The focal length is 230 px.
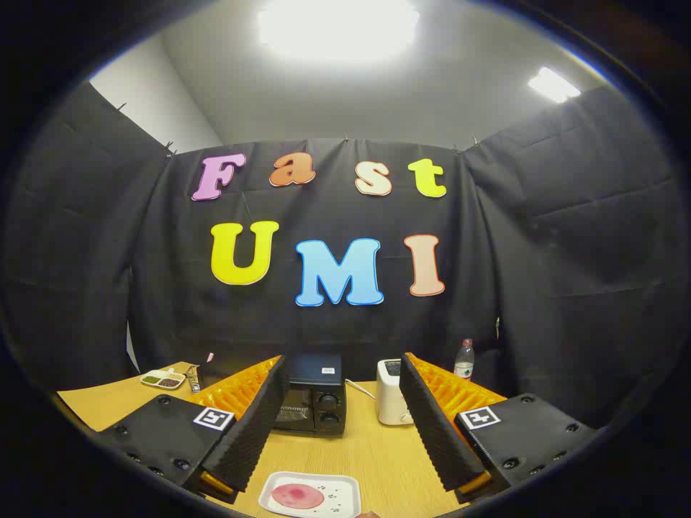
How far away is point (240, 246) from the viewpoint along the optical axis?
0.943m

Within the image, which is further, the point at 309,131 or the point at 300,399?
the point at 309,131

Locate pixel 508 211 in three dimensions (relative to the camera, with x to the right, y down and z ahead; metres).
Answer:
(0.714, -0.241, 0.813)

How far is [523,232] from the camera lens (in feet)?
2.427

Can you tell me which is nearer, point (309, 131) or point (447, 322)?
point (447, 322)

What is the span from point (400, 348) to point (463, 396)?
0.899 m

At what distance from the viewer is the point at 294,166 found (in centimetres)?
106.4

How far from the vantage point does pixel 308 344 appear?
86.9 centimetres

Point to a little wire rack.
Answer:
(192, 377)

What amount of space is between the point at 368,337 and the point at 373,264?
1.134ft

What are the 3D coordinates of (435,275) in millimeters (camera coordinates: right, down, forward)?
(391, 84, 960)

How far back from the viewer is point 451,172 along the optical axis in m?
1.069

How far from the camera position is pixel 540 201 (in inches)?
25.70

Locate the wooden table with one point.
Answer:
[378, 453]

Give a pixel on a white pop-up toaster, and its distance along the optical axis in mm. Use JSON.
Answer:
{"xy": [391, 401], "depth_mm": 429}

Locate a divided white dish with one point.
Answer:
(163, 378)

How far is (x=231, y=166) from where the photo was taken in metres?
1.039

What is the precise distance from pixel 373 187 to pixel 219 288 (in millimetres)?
880

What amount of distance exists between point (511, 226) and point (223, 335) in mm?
1347

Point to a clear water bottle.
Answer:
(463, 359)

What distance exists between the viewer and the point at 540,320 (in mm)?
595

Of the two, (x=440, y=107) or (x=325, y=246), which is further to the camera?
(x=440, y=107)

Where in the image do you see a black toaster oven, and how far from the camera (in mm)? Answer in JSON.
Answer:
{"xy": [311, 394], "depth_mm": 383}
